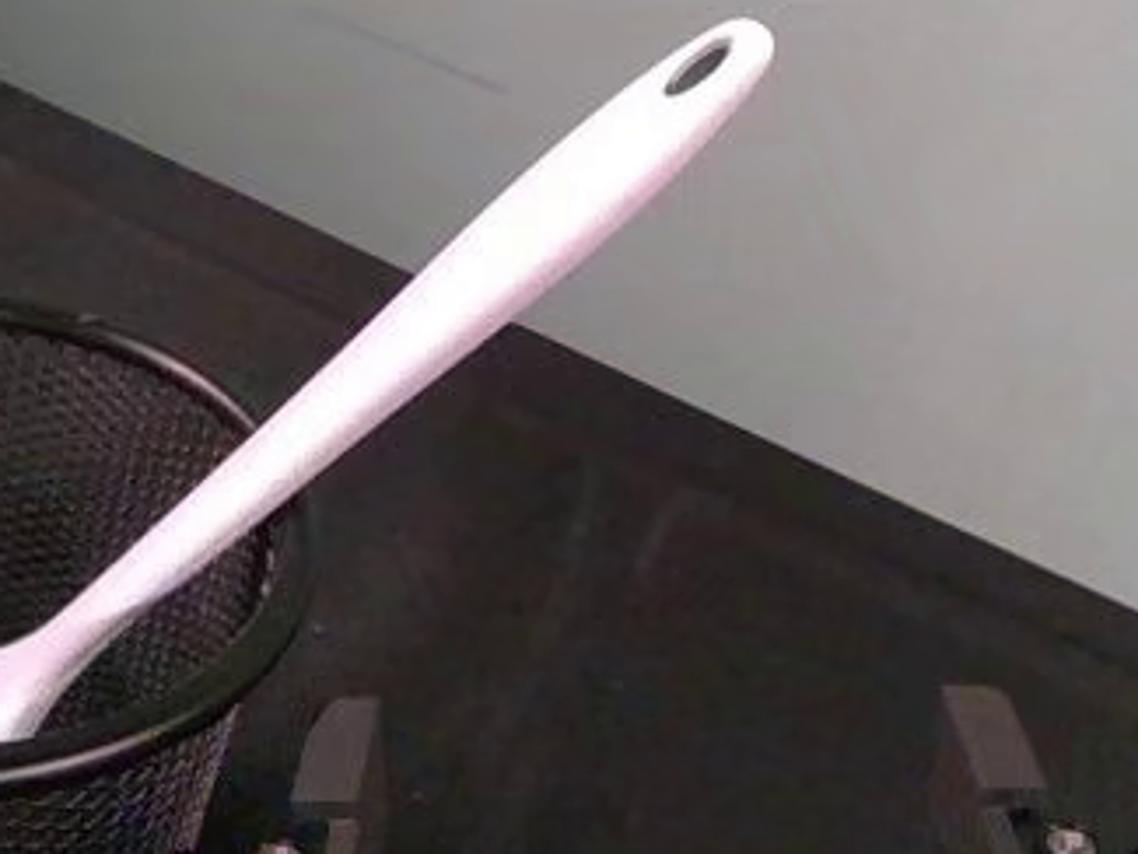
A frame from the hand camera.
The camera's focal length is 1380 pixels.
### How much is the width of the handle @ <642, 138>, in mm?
12 millimeters

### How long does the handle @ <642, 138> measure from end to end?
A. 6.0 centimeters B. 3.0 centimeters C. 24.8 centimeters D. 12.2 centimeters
D

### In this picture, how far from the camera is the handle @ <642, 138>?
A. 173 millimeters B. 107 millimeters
A

